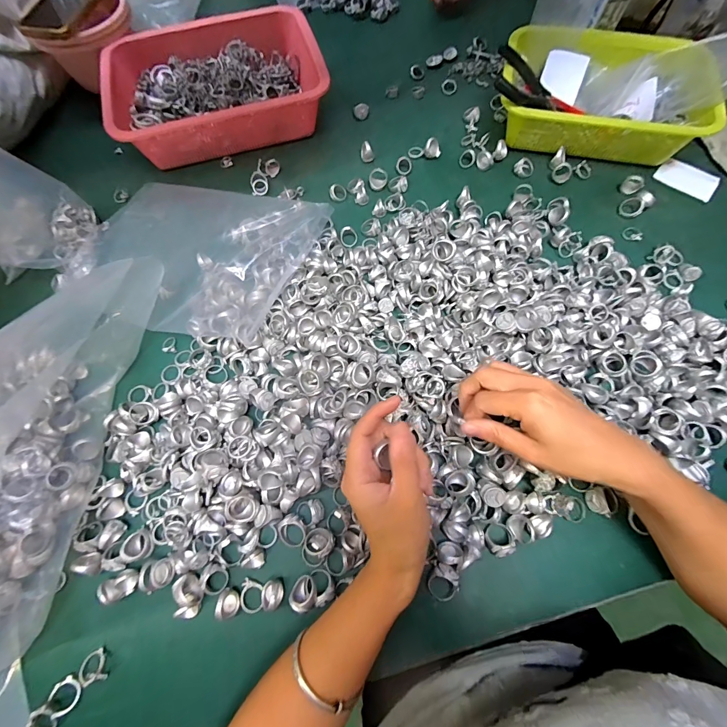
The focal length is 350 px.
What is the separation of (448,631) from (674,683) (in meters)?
0.154

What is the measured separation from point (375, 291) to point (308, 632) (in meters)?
0.334

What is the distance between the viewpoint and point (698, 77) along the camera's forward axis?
488 millimetres

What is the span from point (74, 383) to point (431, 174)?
53.4 centimetres

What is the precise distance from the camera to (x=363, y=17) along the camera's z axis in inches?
25.98

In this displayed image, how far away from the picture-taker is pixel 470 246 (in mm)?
444

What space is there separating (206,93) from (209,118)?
5.2 cm

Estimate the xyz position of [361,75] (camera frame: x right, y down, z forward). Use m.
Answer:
(-0.004, -0.491, 0.596)

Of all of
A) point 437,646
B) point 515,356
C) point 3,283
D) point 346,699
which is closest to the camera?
point 346,699

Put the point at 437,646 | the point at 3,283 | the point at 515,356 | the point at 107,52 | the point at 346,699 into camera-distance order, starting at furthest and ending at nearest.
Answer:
the point at 107,52 > the point at 3,283 > the point at 515,356 > the point at 437,646 > the point at 346,699

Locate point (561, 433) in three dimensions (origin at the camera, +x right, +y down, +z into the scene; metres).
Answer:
(0.141, 0.050, 0.257)

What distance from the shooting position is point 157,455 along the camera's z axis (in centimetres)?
35.2

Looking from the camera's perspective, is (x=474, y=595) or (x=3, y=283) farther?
(x=3, y=283)

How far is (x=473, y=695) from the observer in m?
0.348

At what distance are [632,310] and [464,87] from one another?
1.501 feet

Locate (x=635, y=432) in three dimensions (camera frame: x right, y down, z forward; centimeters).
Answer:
(27.6, 7.0, 36.8)

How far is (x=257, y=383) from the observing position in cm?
39.0

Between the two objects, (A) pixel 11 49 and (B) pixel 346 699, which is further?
(A) pixel 11 49

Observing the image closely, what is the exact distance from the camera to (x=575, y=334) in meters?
0.375

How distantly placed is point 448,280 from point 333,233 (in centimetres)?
16.3

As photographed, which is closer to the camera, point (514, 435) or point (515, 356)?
point (514, 435)

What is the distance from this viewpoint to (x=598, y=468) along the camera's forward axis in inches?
10.08

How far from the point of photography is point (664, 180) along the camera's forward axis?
0.500 metres
